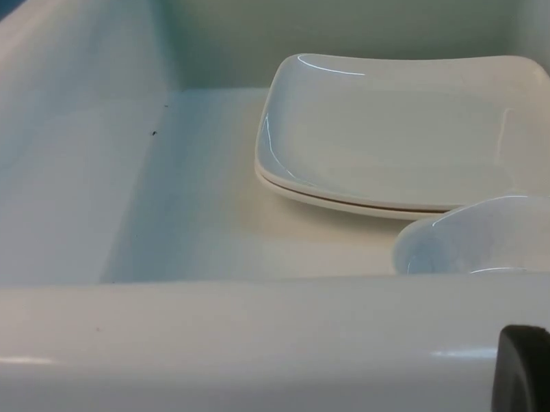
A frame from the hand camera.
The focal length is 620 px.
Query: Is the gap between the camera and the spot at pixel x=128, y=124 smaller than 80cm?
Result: yes
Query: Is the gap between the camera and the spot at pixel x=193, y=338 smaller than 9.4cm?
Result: no
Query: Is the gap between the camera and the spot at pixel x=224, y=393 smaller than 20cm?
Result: yes
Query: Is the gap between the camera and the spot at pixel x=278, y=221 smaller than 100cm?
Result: yes
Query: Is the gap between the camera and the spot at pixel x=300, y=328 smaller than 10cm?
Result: no
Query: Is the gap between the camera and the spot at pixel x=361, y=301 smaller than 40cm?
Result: yes
